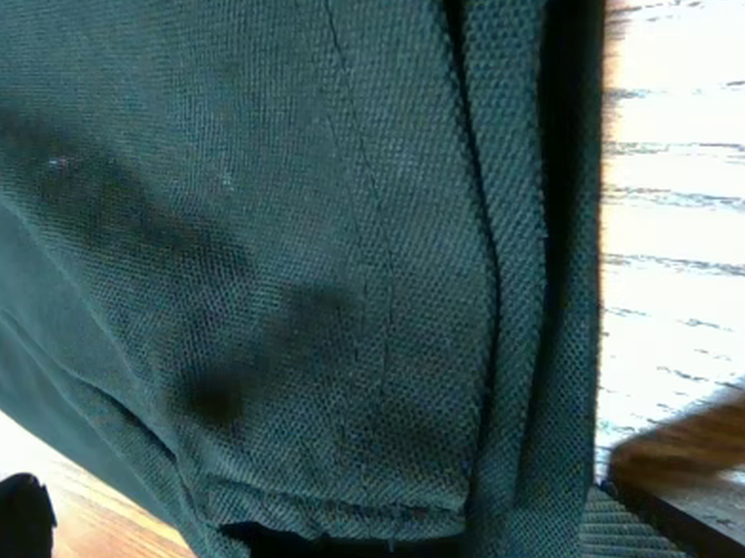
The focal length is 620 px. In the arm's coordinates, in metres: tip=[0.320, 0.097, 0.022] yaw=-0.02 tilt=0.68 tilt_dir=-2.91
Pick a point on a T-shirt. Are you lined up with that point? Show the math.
T-shirt: pixel (183, 175)
Spot straight below the gripper: (314, 510)
Gap right in the image ≈ -0.045 m
Gap up in the image ≈ 0.038 m
Image right, in the arm's axes = (cos(yaw), sin(yaw)) = (cos(-0.02), sin(-0.02)) = (1.000, -0.020)
Image up, in the arm's axes = (-sin(yaw), cos(yaw)) = (0.020, 1.000)
Move = gap right × image right + gap up × image up = -0.045 × (1.000, -0.020) + 0.038 × (0.020, 1.000) = (-0.044, 0.039) m
New position = tip + move = (0.320, 0.097) + (-0.044, 0.039) = (0.276, 0.136) m
Distance to move = √((-0.044)² + 0.039²) = 0.059 m
Lined up (within 0.02 m)? 0.059 ≥ 0.02, so no
